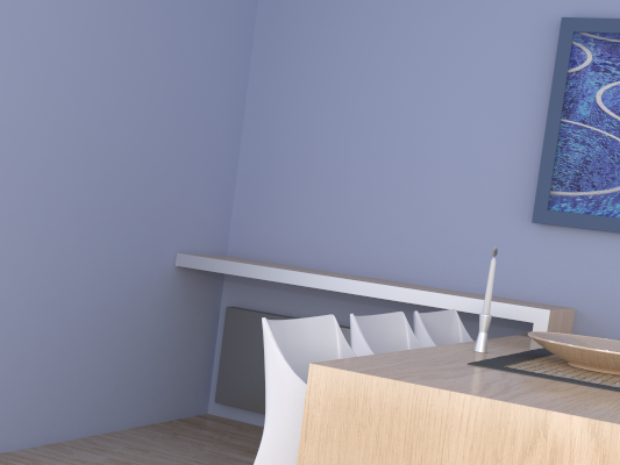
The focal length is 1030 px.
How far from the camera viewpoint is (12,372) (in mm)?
4053

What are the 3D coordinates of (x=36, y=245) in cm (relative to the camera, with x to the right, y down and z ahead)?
(-109, 5, 410)

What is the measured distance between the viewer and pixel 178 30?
15.7 feet

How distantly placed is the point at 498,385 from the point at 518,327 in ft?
7.07

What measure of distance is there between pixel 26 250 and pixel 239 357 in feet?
4.95

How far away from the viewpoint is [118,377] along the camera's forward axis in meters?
4.67

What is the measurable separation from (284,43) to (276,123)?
1.33ft

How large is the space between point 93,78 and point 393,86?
1.48 metres

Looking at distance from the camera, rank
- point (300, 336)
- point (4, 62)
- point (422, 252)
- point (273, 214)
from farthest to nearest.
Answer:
1. point (273, 214)
2. point (422, 252)
3. point (4, 62)
4. point (300, 336)

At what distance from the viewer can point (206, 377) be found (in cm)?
535

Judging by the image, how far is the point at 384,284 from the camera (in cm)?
454

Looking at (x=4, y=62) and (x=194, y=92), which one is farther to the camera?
(x=194, y=92)

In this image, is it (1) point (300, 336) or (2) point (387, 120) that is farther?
(2) point (387, 120)

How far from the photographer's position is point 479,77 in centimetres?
482

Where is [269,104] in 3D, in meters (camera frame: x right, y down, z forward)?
(-0.21, -0.65, 5.32)

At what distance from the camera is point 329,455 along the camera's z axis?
8.19 ft

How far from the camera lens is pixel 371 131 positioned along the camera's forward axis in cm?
505

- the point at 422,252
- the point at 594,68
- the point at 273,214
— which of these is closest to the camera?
the point at 594,68

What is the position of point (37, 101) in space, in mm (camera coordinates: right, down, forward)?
(-1053, -504, 4029)

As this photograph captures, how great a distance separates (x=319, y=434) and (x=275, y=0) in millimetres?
3289

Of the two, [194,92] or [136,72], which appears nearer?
[136,72]

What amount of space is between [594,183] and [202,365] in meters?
2.16

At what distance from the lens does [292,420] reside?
2722 millimetres
